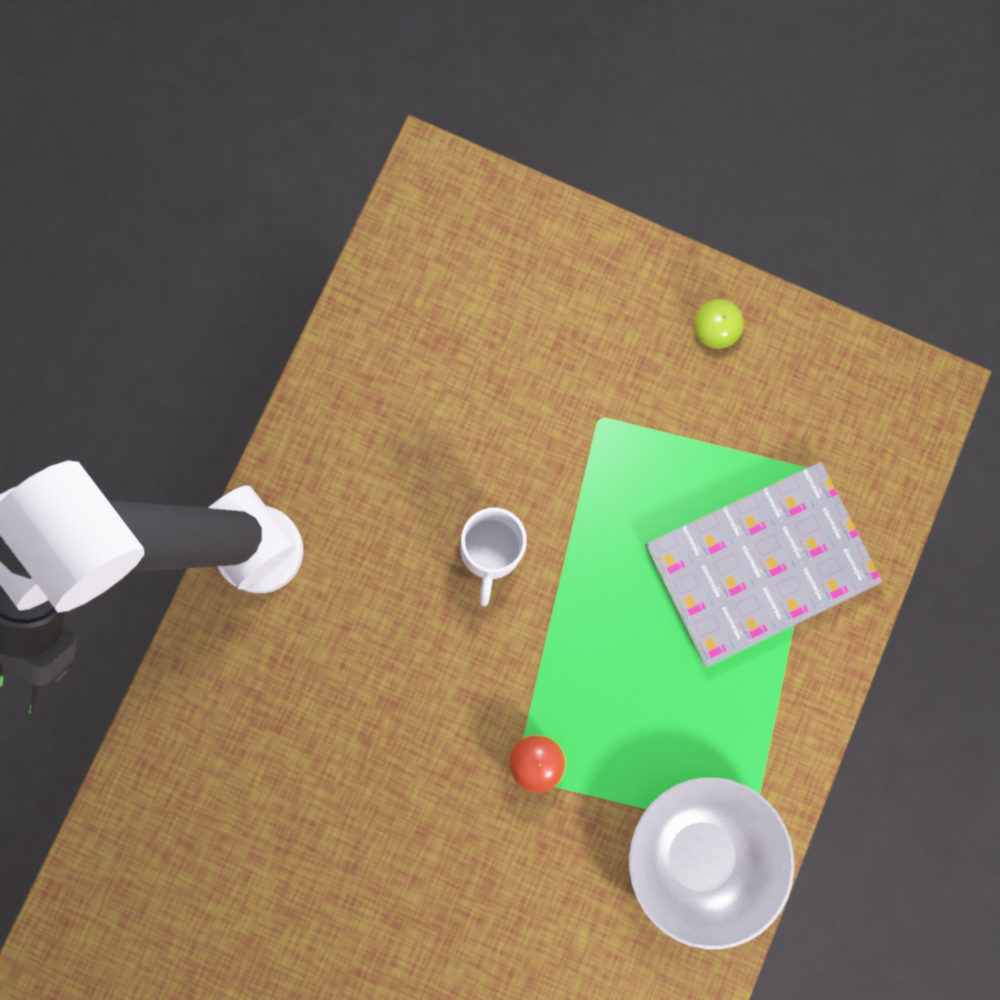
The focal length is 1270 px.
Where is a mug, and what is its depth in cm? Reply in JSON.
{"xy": [492, 546], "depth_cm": 153.8}
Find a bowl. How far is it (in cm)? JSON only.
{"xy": [711, 863], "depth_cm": 149.2}
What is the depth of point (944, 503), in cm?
252.6
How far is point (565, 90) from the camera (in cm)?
261.9
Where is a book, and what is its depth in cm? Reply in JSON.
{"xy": [762, 564], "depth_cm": 152.9}
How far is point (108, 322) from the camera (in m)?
2.496
